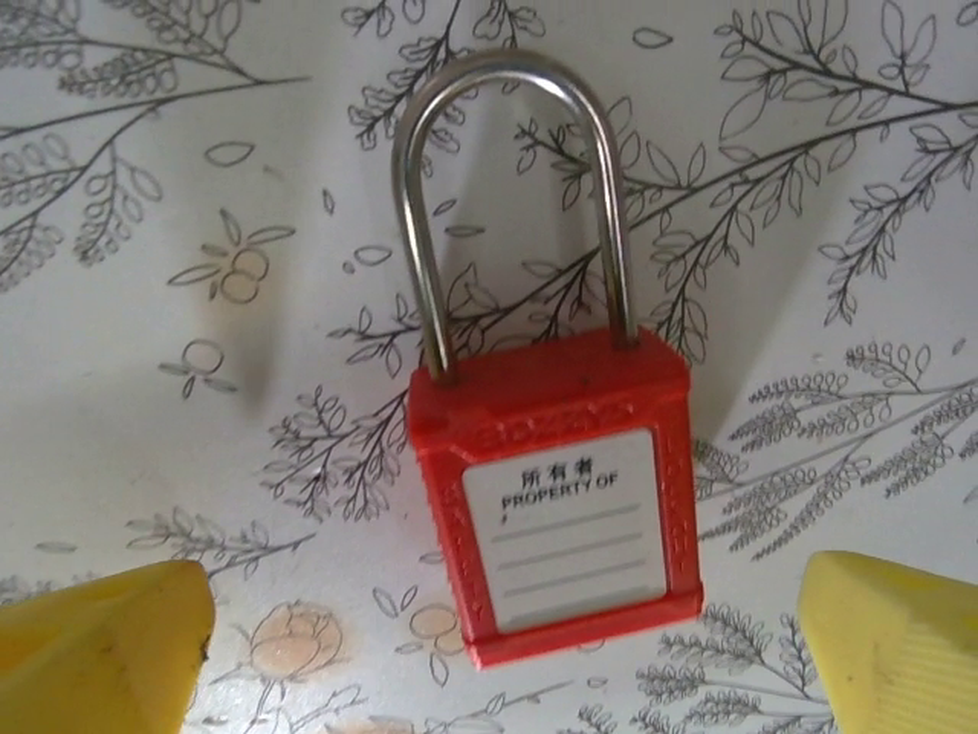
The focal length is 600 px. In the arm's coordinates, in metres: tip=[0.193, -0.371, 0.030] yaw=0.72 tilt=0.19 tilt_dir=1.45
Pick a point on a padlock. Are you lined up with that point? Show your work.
Padlock: at (552, 444)
Going straight down, the gripper lands at: (505, 585)
Offset right in the picture ≈ 0.006 m
Offset up in the picture ≈ 0.027 m
Picture right, in the arm's axes = (cos(yaw), sin(yaw)) = (cos(0.72), sin(0.72)) = (0.752, 0.659)
Picture up, in the arm's axes = (-sin(yaw), cos(yaw)) = (-0.659, 0.752)
Move = offset right · picture right + offset up · picture up = 0.006 · (0.752, 0.659) + 0.027 · (-0.659, 0.752) = (-0.013, 0.024) m
Target = tip + move = (0.193, -0.371) + (-0.013, 0.024) = (0.180, -0.347) m
Length of the move = √((-0.013)² + 0.024²) = 0.027 m
Lined up (within 0.02 m)? 0.027 ≥ 0.02, so no
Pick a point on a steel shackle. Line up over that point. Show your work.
Steel shackle: at (505, 64)
Going straight down, the gripper lands at: (505, 585)
Offset right in the picture ≈ 0.004 m
Offset up in the picture ≈ 0.075 m
Picture right, in the arm's axes = (cos(yaw), sin(yaw)) = (cos(0.72), sin(0.72)) = (0.752, 0.659)
Picture up, in the arm's axes = (-sin(yaw), cos(yaw)) = (-0.659, 0.752)
Move = offset right · picture right + offset up · picture up = 0.004 · (0.752, 0.659) + 0.075 · (-0.659, 0.752) = (-0.046, 0.059) m
Target = tip + move = (0.193, -0.371) + (-0.046, 0.059) = (0.147, -0.312) m
Length of the move = √((-0.046)² + 0.059²) = 0.075 m
Lined up to begin with (within 0.02 m)? 0.075 ≥ 0.02, so no
